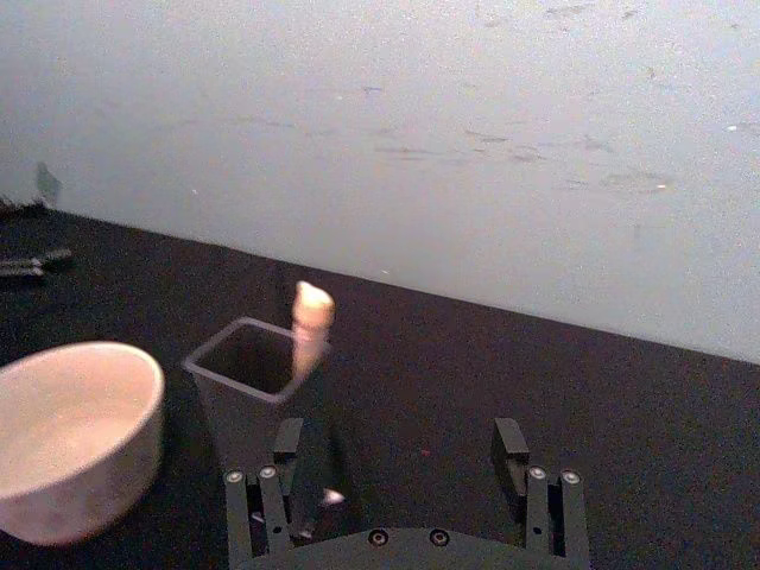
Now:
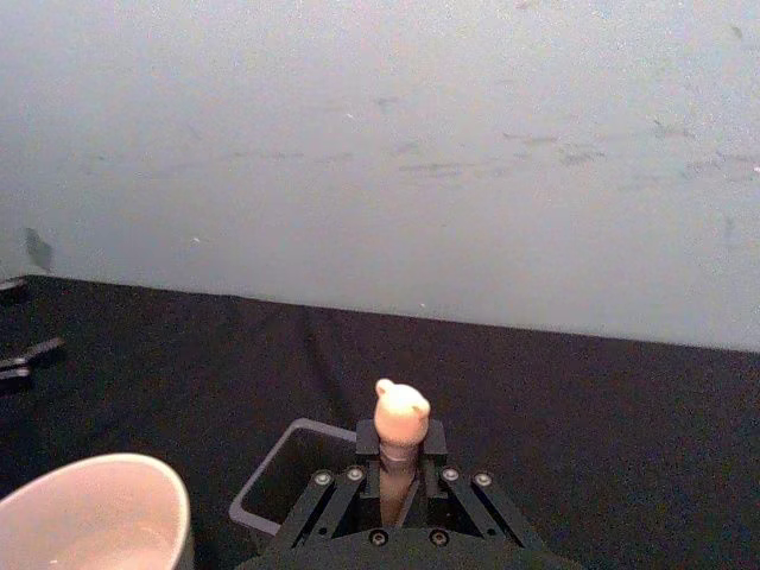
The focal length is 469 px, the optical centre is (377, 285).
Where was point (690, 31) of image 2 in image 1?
[616, 65]
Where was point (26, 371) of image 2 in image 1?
[41, 271]
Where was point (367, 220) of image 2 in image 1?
[345, 190]
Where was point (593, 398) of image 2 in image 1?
[507, 359]
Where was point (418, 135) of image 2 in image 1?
[394, 122]
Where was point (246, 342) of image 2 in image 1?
[227, 285]
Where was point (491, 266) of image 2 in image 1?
[445, 243]
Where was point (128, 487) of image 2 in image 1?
[117, 374]
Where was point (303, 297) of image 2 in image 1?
[283, 253]
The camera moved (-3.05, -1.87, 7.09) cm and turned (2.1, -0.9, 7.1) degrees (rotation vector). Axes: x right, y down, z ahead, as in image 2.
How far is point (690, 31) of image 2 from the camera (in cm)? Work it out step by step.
Match in image 1: (616, 65)
Lens distortion: small
With the camera's turn undone = (616, 65) rotated by (-2.1, 0.9, -7.1) degrees = (593, 56)
Parallax in x = 593 - 690 = -97 px
Pixels from centre = 593 - 377 = 216 px
Depth = (focal length * move right - pixels from centre * move ahead) / parallax = (469 * (-3.05) - 216 * 7.09) / (-97) = (-1430.45 - 1531.44) / (-97) = -2961.89 / (-97) = 30.5 cm
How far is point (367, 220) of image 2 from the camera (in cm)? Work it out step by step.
Match in image 1: (345, 190)
Lens distortion: small
With the camera's turn undone = (345, 190) rotated by (-2.1, 0.9, -7.1) degrees = (342, 212)
Parallax in x = 342 - 367 = -25 px
Pixels from centre = 342 - 377 = -35 px
Depth = (focal length * move right - pixels from centre * move ahead) / parallax = (469 * (-3.05) - (-35) * 7.09) / (-25) = (-1430.45 - (-248.15)) / (-25) = -1182.3 / (-25) = 47.3 cm
